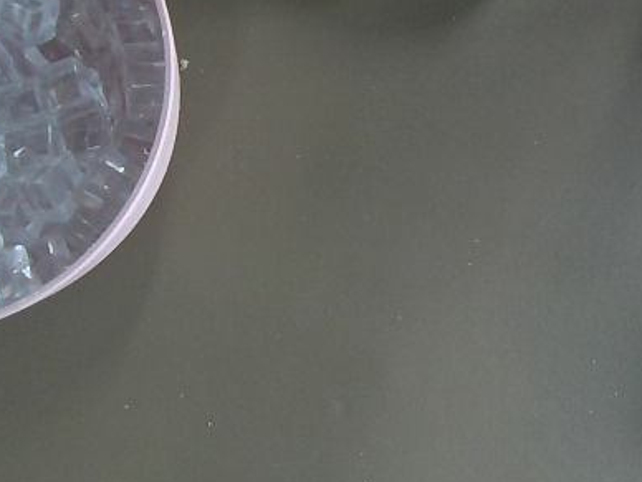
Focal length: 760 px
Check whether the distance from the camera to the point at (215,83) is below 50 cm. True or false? true
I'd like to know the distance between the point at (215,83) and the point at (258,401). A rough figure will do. 16 cm
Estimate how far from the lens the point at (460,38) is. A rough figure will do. 39 cm
